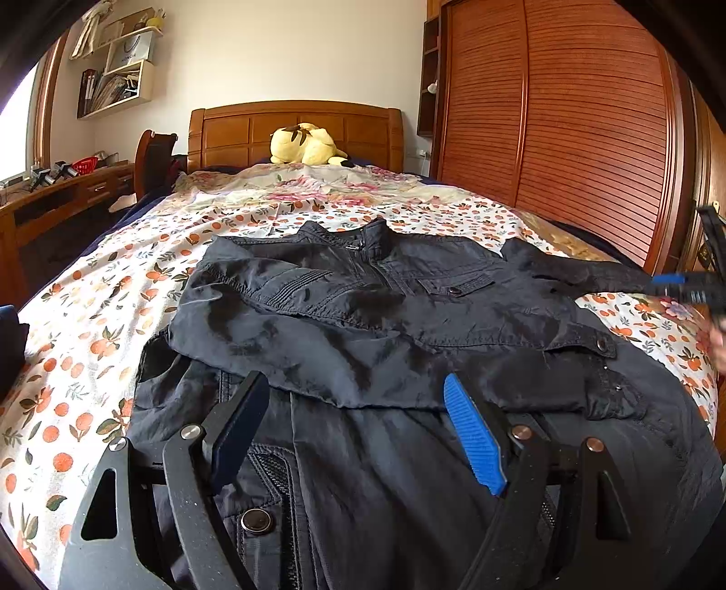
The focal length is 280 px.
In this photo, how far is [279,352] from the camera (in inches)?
8.39

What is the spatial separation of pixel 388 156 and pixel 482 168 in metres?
0.72

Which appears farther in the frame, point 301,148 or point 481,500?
point 301,148

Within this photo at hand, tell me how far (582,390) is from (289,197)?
946mm

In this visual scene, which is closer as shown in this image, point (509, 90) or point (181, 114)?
point (509, 90)

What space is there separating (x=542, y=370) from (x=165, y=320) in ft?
1.20

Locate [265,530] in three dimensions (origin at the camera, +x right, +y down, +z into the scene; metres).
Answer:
(-0.044, 0.110, 0.099)

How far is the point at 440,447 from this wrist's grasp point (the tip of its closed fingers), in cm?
7.3

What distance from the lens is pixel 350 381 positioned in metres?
0.19

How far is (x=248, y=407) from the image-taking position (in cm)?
8.7

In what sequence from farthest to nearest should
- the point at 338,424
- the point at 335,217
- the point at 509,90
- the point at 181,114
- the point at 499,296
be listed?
the point at 181,114 > the point at 509,90 > the point at 335,217 > the point at 499,296 > the point at 338,424

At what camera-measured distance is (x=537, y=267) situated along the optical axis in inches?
14.49

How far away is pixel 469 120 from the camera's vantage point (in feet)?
3.72

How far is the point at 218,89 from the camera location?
3.986 ft

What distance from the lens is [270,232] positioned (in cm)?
52.6

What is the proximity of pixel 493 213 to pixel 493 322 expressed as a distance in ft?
2.00

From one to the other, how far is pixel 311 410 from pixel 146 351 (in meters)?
0.17

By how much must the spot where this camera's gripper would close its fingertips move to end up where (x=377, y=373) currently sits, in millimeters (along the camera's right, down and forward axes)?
(16, 14, 67)

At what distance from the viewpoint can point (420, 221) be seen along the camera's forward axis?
66.1 centimetres

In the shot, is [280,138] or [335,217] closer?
[335,217]

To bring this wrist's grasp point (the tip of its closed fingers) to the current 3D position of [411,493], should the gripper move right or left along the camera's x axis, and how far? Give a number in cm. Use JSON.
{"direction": "right", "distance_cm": 2.9}

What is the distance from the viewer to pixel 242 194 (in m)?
0.94

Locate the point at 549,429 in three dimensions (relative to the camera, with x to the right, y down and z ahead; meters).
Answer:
(0.135, 0.087, 0.148)

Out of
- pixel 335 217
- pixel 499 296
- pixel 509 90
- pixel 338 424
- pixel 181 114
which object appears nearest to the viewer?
pixel 338 424

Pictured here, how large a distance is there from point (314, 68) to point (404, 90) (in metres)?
0.63

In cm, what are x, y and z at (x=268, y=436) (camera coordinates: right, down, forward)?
(-5.3, 7.9, 15.0)

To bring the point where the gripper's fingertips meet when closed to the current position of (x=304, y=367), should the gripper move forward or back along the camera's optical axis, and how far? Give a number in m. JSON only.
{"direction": "forward", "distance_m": 0.072}
